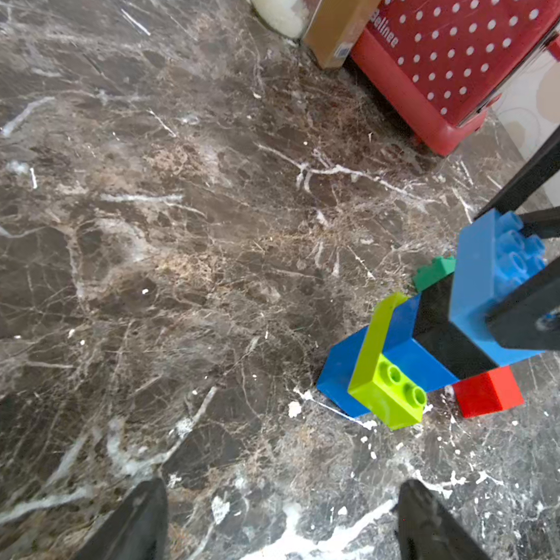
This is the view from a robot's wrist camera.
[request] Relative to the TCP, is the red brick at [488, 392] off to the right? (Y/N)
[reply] Y
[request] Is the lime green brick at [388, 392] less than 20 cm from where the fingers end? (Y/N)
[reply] Y
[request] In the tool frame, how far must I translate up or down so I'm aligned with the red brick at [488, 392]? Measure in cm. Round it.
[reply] down 8
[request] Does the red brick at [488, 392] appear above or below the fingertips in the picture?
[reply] above
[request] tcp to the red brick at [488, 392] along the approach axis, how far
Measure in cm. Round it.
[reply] 13
